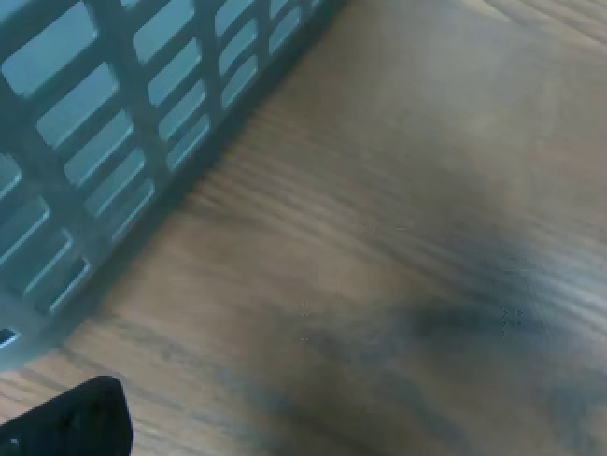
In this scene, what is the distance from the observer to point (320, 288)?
0.273 metres

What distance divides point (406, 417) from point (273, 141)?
14.6cm

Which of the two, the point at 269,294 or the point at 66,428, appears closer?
the point at 66,428

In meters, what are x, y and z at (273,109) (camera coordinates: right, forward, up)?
(-0.014, 0.316, 0.061)

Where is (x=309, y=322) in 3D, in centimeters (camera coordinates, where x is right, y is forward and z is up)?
(0.3, 26.6, -4.0)

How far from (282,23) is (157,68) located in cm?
8.4

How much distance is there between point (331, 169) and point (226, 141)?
0.051m

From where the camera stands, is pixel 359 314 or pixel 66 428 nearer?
pixel 66 428

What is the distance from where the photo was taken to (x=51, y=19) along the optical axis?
0.151 meters

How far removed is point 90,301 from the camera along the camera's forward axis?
26.3 cm

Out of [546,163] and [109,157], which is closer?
[109,157]

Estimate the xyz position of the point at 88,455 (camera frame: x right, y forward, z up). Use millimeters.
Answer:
(-30, 95, -33)

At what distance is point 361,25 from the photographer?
1.125ft

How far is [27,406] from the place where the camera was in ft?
0.839

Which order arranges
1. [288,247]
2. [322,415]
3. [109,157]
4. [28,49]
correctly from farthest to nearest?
[288,247], [322,415], [109,157], [28,49]

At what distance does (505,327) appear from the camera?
0.855ft

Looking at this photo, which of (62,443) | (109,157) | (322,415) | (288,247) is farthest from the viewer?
(288,247)

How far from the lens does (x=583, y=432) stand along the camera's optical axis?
0.787 ft

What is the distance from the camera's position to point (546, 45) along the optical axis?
0.335 metres

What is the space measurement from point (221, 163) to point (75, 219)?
0.100 meters

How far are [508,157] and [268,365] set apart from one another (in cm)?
15.6

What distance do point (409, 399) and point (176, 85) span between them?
0.497ft

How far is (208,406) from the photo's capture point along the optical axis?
0.253 m
